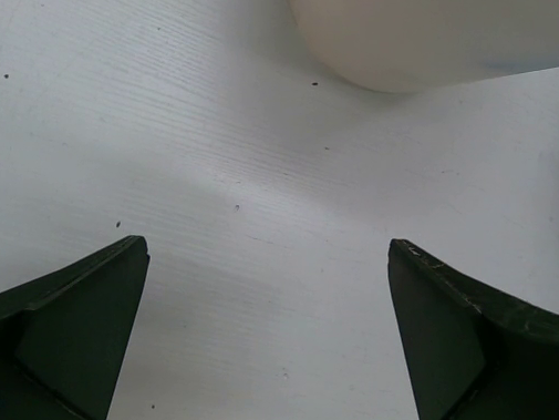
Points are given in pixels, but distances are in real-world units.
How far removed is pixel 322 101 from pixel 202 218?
0.375 ft

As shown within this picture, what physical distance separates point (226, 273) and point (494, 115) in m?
0.241

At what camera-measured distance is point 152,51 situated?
26.3cm

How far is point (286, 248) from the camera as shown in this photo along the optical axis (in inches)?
11.82

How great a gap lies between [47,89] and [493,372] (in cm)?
26.4

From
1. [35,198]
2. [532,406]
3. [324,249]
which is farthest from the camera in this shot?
[324,249]

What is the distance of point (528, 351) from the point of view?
6.5cm

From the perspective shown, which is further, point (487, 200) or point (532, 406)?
point (487, 200)

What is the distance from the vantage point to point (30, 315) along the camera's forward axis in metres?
0.083

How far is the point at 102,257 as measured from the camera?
0.399ft

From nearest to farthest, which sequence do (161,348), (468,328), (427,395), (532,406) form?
(532,406) < (468,328) < (427,395) < (161,348)

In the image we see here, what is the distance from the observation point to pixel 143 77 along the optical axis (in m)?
0.263

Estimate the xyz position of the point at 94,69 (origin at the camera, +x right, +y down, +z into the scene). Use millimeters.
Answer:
(-110, -84, 255)

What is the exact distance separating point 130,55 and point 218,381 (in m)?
0.218

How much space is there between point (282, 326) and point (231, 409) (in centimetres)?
6.6

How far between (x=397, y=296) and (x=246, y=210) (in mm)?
164

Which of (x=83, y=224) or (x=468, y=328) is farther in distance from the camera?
(x=83, y=224)

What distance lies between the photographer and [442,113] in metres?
0.326

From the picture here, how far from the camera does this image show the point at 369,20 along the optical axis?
8.38 inches

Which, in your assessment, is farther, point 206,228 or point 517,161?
point 517,161

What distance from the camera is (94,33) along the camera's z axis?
0.831 feet

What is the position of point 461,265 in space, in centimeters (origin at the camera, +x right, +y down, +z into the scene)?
(14.4, 4.4, 34.3)

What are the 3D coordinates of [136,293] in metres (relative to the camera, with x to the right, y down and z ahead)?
(-0.046, 0.027, 0.141)
